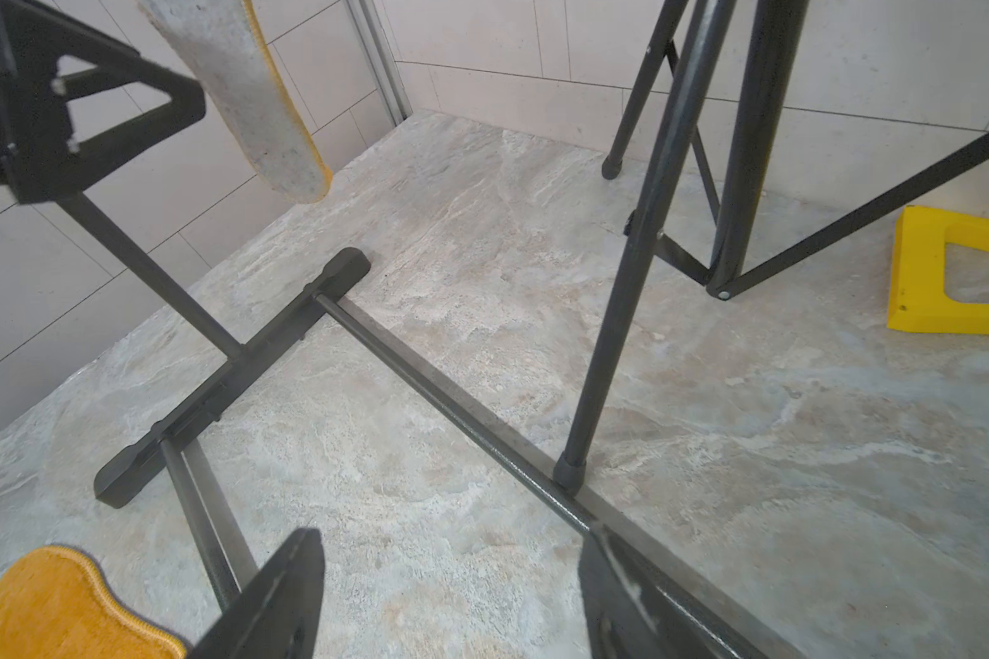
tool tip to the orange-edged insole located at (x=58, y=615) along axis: 13 cm.
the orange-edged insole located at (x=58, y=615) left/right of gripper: Left.
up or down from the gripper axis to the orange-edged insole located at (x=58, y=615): Down.
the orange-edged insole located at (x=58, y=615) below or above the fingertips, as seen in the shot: Below.
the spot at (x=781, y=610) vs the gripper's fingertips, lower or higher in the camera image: Lower.
